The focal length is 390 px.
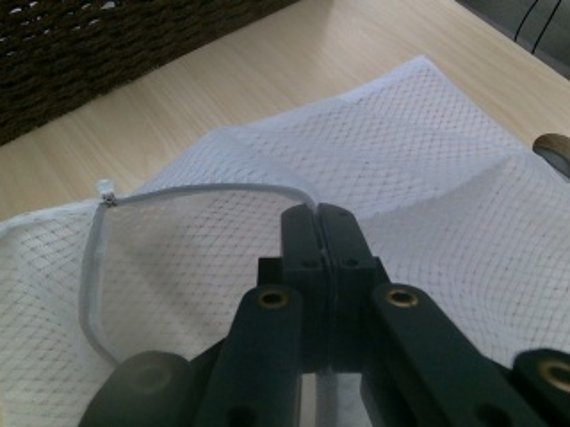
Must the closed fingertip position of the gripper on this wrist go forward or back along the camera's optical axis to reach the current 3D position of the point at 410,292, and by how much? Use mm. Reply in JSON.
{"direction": "back", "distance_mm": 39}

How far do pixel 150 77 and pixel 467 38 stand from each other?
296mm

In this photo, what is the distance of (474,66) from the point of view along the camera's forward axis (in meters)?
0.353

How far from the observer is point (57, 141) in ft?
0.941

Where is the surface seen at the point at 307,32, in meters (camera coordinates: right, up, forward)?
(0.021, 0.168, 0.358)

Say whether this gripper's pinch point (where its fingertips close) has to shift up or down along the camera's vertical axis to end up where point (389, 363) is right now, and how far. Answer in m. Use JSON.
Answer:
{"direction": "down", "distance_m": 0.018}

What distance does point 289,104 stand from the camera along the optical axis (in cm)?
31.8

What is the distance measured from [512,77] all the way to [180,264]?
1.089 ft

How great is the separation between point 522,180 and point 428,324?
266mm

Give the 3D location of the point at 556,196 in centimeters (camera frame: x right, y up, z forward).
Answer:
(19.2, 1.2, 27.4)

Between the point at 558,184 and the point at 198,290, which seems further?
the point at 558,184

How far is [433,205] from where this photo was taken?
0.877 feet

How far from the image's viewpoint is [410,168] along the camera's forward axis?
282mm

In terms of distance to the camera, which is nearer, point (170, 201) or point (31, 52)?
point (170, 201)

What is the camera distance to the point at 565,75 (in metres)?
1.294

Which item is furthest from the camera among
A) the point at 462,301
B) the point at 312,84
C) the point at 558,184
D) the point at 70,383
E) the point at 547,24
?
the point at 547,24

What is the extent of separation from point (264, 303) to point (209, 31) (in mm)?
321

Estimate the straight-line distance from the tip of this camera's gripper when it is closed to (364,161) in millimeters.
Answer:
182

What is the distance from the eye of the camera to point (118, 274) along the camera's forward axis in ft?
0.711

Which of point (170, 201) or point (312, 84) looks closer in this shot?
point (170, 201)

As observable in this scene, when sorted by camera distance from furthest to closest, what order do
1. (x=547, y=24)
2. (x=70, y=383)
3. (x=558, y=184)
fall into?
(x=547, y=24)
(x=558, y=184)
(x=70, y=383)

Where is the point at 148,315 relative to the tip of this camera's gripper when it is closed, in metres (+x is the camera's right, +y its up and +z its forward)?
(-0.084, -0.051, 0.104)

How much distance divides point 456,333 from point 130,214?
7.66 inches

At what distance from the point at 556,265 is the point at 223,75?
28.6 cm

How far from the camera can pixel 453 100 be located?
32.9 centimetres

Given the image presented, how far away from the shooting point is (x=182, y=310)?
218 mm

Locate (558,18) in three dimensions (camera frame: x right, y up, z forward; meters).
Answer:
(0.982, 0.701, 1.390)
